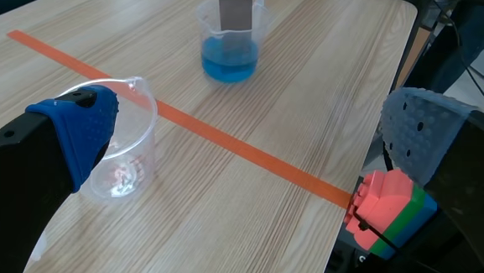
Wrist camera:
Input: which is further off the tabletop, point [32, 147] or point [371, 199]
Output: Point [32, 147].
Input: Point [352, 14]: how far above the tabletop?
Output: Around 0.0 inches.
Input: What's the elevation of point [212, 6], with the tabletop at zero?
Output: Around 3.1 inches.
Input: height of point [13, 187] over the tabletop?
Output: Around 8.4 inches.
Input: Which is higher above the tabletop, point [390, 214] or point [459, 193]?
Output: Point [459, 193].
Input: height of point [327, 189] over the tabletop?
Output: Around 0.0 inches.
